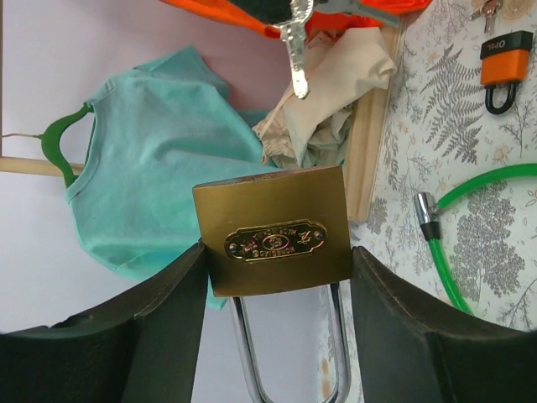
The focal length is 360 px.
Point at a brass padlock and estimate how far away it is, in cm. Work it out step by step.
Pixel: (271, 216)
Edges: (204, 243), (346, 222)
Apparent span = √((346 - 204)² + (243 - 222)²) = 144 px
Real span ≈ 5.5 cm
Distance = focal length × real span / apparent span = 360 × 5.5 / 144 = 13.8 cm
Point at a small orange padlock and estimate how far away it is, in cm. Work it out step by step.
Pixel: (506, 49)
Edges: (492, 112), (509, 34)
Apparent span = √((509 - 492)² + (112 - 34)²) = 80 px
Real span ≈ 7.2 cm
Distance = focal length × real span / apparent span = 360 × 7.2 / 80 = 32.4 cm
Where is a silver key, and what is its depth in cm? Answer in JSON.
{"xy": [294, 35], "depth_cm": 14.1}
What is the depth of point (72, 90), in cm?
66.9
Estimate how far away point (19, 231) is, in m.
0.609
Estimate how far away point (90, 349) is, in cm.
5.3
